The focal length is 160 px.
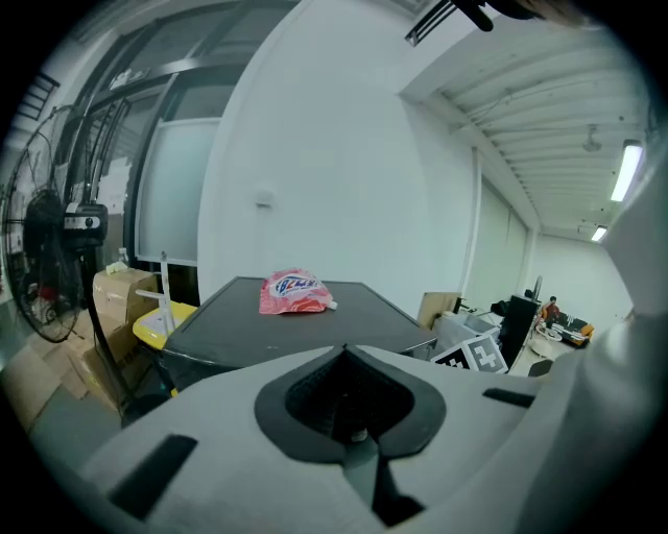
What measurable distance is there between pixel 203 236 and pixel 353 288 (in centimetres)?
88.1

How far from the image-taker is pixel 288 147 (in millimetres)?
774

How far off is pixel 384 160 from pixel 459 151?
1.055 meters

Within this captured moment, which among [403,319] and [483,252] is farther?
[483,252]

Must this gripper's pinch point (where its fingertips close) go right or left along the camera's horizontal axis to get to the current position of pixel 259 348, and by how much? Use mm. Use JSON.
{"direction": "left", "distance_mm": 150}

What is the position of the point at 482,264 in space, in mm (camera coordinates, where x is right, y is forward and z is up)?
(1915, 1665, 37)

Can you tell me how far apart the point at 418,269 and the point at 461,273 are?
723mm

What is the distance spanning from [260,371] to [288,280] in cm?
43.4

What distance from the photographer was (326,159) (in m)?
0.852

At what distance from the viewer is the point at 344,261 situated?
1025 mm

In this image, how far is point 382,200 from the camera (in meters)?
1.015

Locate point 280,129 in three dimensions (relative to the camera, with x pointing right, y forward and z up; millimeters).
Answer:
(-346, 731, 820)

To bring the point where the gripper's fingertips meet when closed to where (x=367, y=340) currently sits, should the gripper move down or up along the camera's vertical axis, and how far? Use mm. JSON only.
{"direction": "down", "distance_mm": 105}

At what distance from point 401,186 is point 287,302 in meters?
1.107

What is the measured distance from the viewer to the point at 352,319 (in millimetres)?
407

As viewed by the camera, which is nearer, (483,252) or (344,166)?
(344,166)

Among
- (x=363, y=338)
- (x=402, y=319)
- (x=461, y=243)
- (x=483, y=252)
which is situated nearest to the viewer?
(x=363, y=338)

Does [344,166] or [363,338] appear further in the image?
[344,166]

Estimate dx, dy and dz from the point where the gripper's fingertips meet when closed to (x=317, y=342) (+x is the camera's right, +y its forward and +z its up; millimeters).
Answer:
(-49, 184, -97)

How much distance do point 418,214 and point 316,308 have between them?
3.653ft

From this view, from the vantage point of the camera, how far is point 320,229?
937mm

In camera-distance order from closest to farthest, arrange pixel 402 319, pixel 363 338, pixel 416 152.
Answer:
pixel 363 338, pixel 402 319, pixel 416 152

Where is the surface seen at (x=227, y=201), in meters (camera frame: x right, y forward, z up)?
(-0.628, 0.744, 0.370)

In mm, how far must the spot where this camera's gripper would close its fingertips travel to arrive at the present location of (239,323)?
312

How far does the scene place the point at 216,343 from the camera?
0.758ft

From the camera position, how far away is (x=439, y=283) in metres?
1.368

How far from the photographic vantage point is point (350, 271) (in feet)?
3.448
